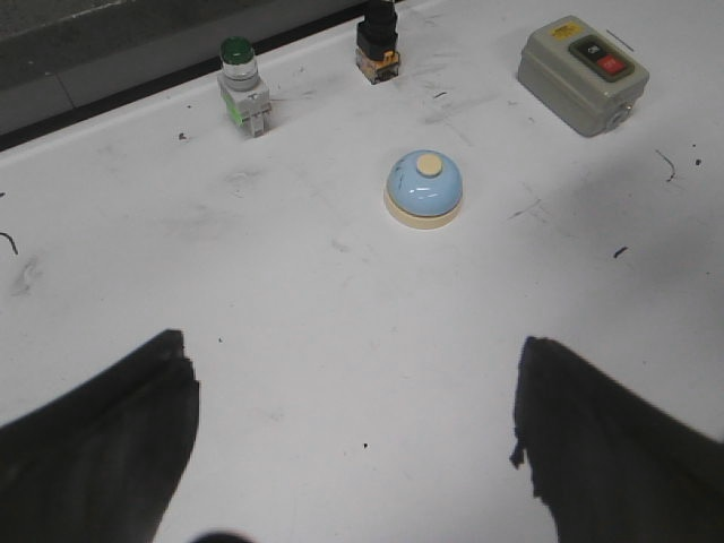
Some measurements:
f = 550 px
<question>what is distance of the surface at column 45, row 389 to the camera</question>
<answer>35.8 cm or so.</answer>
<question>Would the surface at column 166, row 144 be more than 26 cm from the camera in this shot?</question>
<answer>Yes.</answer>
<question>At what distance from the camera does the surface at column 106, row 292 appear?</question>
<answer>It's roughly 39.6 cm from the lens.</answer>
